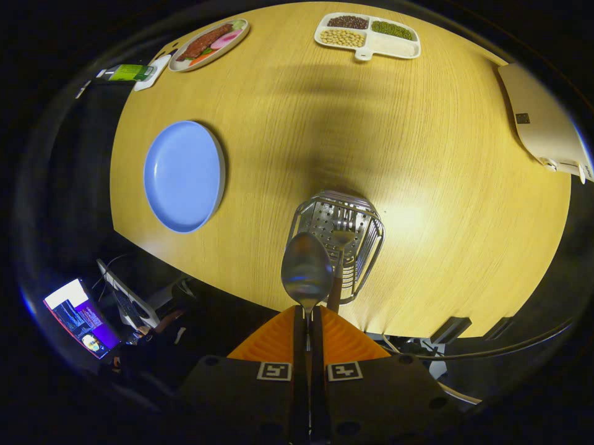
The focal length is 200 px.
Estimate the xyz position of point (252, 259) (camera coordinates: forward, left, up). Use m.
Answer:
(0.321, 0.073, -0.068)

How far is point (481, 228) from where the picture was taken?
0.600ft

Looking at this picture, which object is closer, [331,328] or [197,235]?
[331,328]

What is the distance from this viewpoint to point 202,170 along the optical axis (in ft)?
0.947

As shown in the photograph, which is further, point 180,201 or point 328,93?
point 180,201

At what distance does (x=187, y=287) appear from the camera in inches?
32.12

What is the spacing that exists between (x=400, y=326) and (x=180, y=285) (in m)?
0.949

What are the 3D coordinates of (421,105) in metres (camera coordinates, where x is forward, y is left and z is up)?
(0.170, -0.145, 0.166)

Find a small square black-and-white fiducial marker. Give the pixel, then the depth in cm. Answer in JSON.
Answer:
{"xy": [274, 371], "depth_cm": 5.7}

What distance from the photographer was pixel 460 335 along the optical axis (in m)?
0.227

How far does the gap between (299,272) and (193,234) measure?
11.41 inches

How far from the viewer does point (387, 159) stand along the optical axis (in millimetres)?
212

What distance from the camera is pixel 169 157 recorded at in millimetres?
299

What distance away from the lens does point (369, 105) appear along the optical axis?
7.73 inches

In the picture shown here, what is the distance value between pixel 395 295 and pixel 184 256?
1.331 feet

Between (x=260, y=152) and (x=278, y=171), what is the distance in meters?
0.042

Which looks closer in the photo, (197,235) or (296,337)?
(296,337)

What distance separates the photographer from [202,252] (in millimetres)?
354
